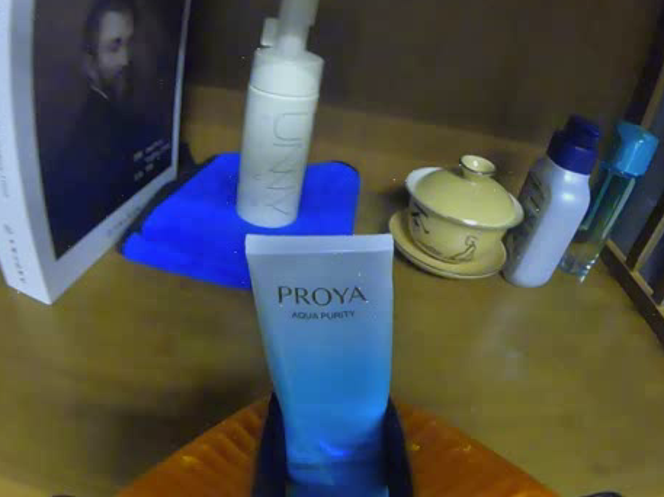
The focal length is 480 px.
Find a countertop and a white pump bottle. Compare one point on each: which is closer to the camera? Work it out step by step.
Countertop: at (42, 387), depth ≈ 17.1 cm
White pump bottle: at (281, 127), depth ≈ 26.6 cm
Depths: 17.1 < 26.6
Answer: countertop
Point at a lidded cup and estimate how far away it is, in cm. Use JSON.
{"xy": [461, 215], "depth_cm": 27.5}
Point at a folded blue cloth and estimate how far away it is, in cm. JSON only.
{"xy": [204, 234], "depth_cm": 27.0}
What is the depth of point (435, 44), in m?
0.343
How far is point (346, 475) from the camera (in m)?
0.113
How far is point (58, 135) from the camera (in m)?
0.194
